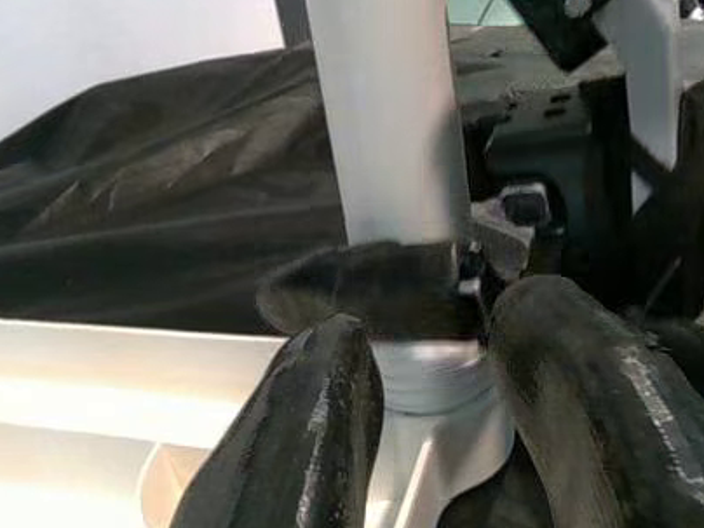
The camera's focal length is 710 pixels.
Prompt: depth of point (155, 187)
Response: The distance from the camera to point (155, 187) is 18.1in.

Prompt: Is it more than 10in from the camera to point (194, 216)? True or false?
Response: True

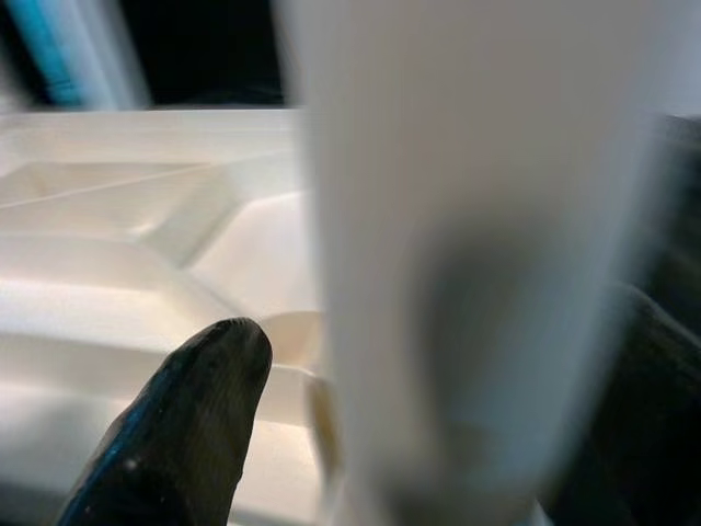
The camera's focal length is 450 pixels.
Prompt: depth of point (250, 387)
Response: The distance from the camera to point (250, 387) is 3.4in.

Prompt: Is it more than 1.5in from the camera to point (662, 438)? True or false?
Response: True

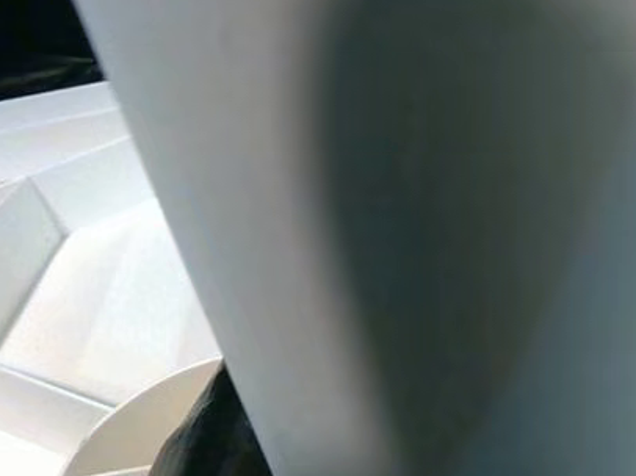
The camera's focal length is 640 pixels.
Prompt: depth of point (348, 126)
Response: The distance from the camera to point (348, 126) is 1.9in.

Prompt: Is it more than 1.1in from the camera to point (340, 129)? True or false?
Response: True

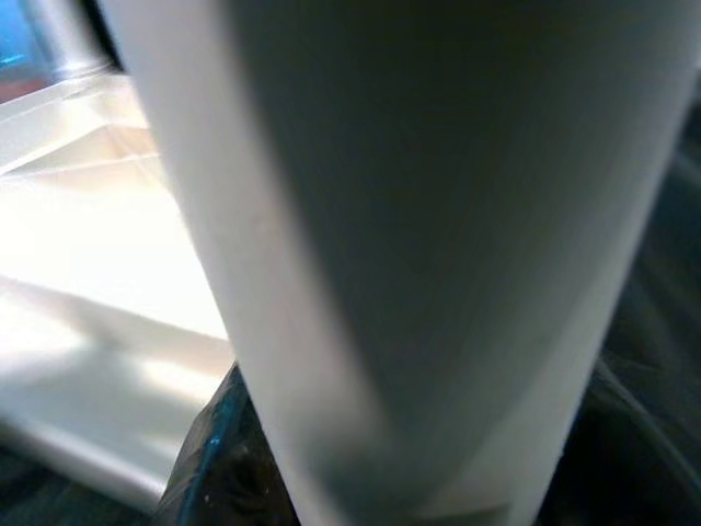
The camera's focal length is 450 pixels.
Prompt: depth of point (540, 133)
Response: The distance from the camera to point (540, 133) is 1.7in.

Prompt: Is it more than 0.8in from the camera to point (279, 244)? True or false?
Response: True

